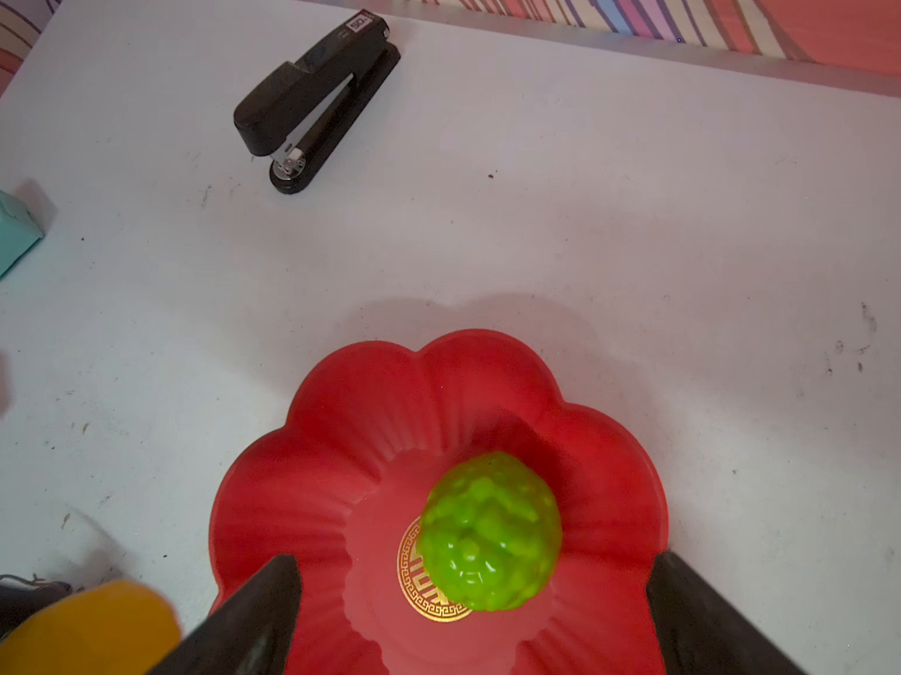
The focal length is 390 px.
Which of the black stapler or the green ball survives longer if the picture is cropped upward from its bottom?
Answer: the black stapler
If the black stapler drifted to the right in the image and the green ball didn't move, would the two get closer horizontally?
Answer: yes
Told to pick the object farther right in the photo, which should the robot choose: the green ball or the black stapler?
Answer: the green ball
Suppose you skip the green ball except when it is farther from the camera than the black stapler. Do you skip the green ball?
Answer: yes
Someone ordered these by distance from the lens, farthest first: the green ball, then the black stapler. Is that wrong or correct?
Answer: wrong
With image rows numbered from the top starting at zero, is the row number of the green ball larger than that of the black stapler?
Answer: yes
